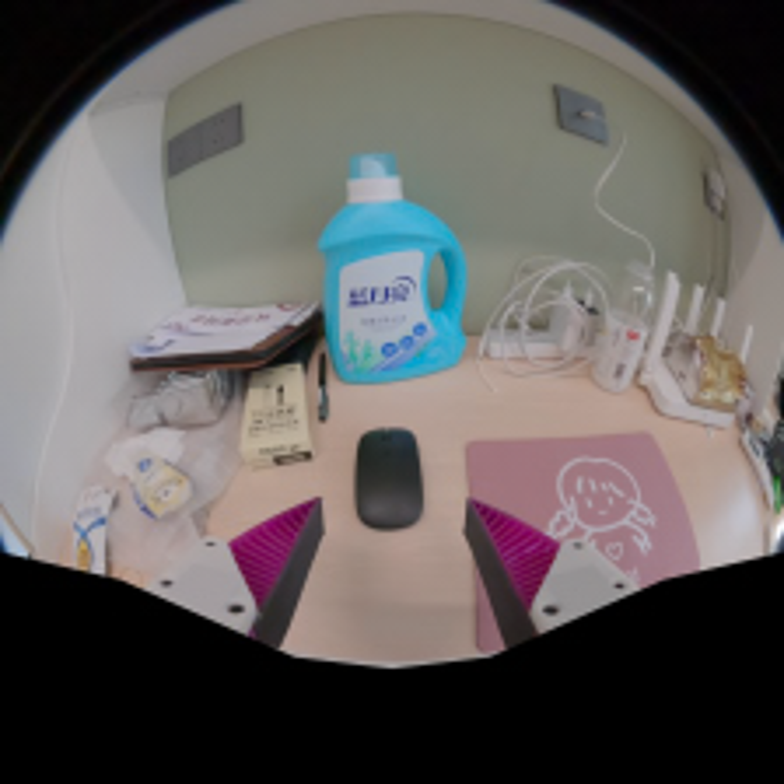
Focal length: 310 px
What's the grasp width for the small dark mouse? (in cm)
roughly 5.0 cm

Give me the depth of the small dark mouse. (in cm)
Estimated at 26.3 cm.

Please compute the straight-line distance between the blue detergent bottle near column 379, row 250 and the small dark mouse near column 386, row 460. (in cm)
20.8 cm or so.

